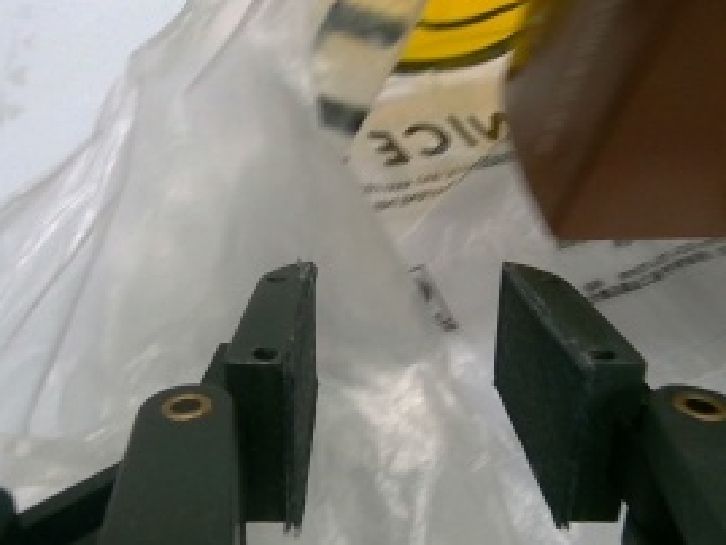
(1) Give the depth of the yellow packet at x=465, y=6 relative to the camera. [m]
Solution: About 0.204 meters.
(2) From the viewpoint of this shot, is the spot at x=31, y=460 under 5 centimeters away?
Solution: No.
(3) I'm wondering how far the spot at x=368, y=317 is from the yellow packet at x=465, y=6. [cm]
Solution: About 12.1 centimeters.
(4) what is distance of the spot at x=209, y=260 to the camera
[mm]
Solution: About 154 millimeters.
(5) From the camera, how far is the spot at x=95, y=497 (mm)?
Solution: About 64 millimeters.
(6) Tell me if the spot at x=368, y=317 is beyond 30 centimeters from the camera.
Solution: No.
